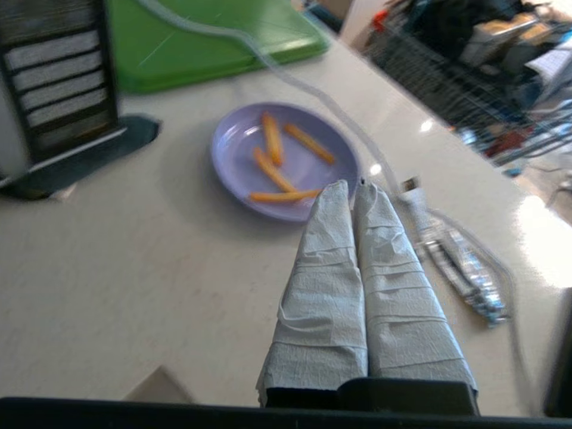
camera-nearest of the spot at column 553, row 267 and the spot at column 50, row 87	the spot at column 50, row 87
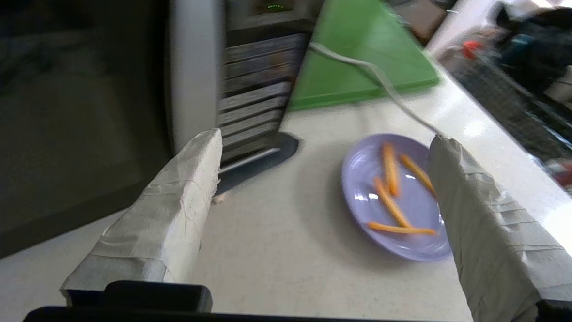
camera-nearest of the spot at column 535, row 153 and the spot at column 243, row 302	the spot at column 243, row 302
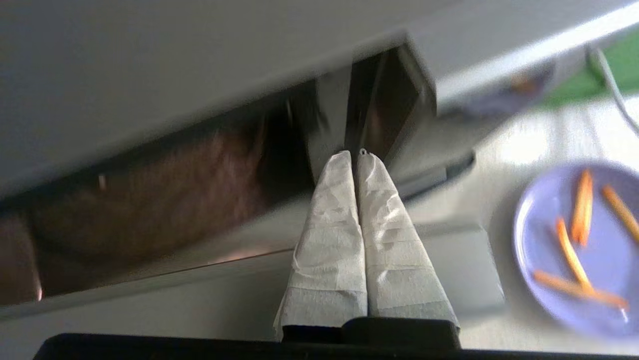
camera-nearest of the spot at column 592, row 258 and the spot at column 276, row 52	the spot at column 276, row 52
